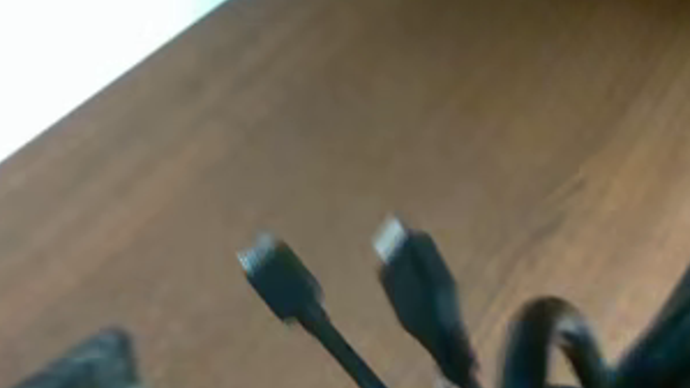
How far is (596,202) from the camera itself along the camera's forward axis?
60.6cm

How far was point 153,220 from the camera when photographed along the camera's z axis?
61.0cm

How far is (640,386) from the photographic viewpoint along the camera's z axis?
0.265 feet

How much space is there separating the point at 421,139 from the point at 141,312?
10.55 inches

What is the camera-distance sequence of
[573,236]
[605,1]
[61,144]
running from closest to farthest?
[573,236] → [61,144] → [605,1]

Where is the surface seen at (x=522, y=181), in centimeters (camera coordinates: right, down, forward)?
(14.9, -1.1, 62.4)

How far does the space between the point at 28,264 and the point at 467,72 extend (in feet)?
1.352

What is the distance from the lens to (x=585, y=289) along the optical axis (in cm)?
55.4

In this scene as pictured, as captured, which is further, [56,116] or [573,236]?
[56,116]

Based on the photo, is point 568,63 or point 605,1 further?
point 605,1

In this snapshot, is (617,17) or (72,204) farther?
(617,17)

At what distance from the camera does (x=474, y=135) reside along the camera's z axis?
2.163 feet

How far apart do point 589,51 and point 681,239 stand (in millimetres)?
233

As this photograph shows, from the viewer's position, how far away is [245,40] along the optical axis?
0.752 metres

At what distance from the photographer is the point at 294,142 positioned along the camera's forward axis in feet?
2.163

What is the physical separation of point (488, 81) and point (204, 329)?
1.137ft

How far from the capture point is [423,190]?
24.39 inches

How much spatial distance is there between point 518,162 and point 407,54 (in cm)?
17.1

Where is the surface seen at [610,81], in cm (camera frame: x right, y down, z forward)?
(25.6, -10.7, 70.0)

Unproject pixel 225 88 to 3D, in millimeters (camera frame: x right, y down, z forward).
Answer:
(-112, -99, 706)

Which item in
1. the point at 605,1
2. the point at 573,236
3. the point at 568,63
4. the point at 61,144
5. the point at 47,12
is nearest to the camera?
the point at 573,236

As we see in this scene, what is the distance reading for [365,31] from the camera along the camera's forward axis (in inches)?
29.89

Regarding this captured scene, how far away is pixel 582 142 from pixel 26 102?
0.481 m
